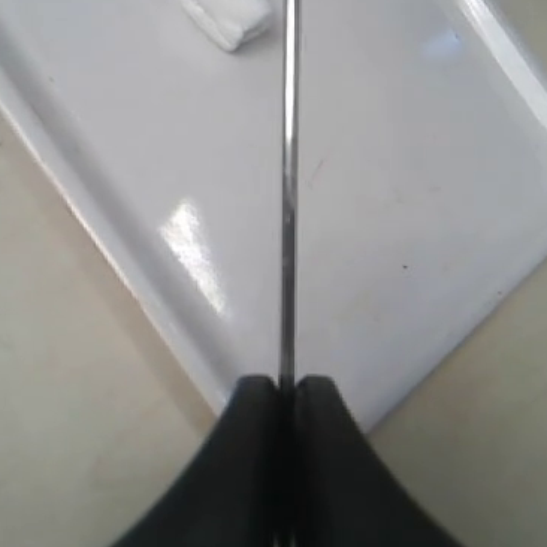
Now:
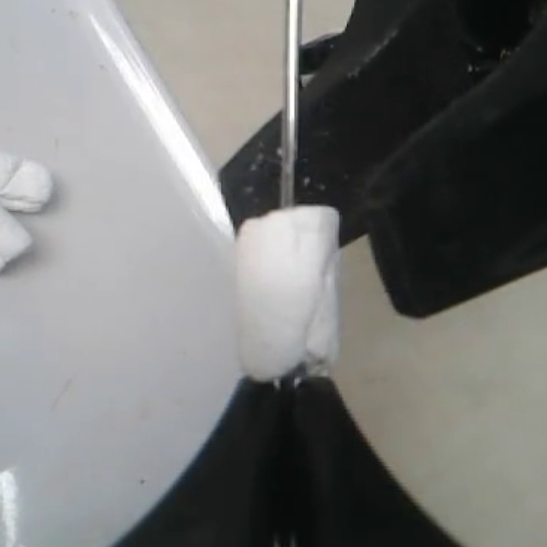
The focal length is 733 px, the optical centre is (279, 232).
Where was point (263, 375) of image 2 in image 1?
moved
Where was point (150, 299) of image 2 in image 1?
[391, 82]
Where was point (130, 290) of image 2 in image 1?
[370, 72]
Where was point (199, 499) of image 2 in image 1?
on the gripper
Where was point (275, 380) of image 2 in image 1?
moved
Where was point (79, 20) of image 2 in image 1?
out of view
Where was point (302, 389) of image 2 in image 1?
on the gripper
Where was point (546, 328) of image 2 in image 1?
out of view
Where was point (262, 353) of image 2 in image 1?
moved
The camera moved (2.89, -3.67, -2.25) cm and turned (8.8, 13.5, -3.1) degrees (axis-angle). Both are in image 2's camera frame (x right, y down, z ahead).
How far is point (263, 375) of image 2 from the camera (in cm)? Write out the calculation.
Match in image 1: it moved, so can't triangulate
Estimated depth ≈ 10.8 cm
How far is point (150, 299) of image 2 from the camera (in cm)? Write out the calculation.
Match in image 1: (391, 82)
Lens distortion: small
With the camera's turn undone = (391, 82) rotated by (-8.8, -13.5, 3.1) degrees = (221, 199)
Shift in y = 199 - 299 = -100 px
Pixels from centre = 199 - 232 = -33 px
Depth = (focal length · move down - pixels from centre · move ahead) / shift = (733 · (-3.67) - (-33) · (-2.25)) / (-100) = (-2690.11 - 74.25) / (-100) = -2764.36 / (-100) = 27.6 cm
